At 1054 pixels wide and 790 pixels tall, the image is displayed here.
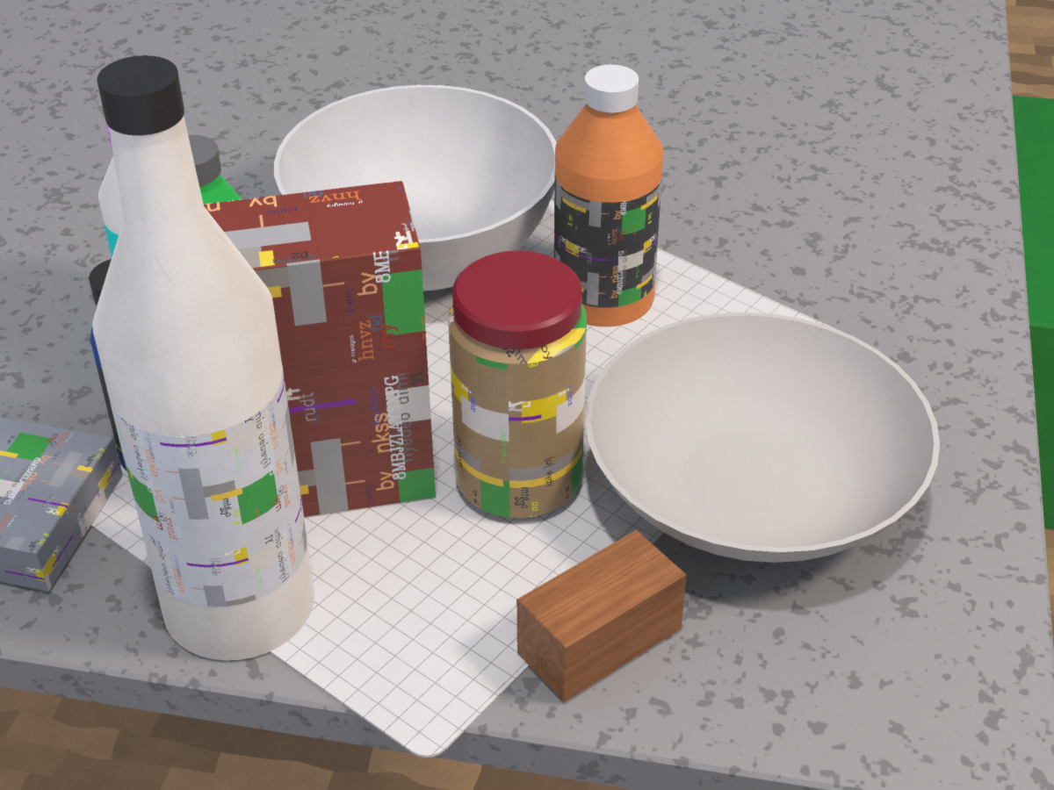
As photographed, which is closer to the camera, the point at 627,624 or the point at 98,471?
the point at 627,624

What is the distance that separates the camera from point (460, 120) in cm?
102.9

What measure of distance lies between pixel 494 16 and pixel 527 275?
21.08 inches

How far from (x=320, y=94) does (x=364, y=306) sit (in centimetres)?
45.6

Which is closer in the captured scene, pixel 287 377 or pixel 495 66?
pixel 287 377

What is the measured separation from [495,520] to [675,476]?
0.10 metres

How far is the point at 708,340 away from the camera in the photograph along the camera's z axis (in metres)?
0.88

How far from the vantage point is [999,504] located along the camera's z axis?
0.84 metres

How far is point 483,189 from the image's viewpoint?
1.03m

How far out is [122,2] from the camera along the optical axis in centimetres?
126.3

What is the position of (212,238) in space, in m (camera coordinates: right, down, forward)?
(-0.127, -0.063, 0.629)

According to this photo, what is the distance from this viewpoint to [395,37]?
121.8 cm

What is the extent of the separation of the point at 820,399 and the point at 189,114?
53.0 cm

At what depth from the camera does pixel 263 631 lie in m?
0.75

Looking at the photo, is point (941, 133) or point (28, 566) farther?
point (941, 133)

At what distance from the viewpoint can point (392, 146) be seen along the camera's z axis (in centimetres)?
103.4

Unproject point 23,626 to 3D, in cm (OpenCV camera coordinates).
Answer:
(-25.1, 11.6, 77.5)

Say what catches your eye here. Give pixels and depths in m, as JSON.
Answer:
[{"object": "box", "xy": [346, 338], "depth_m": 0.753}, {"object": "bowl", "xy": [438, 162], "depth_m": 1.038}]
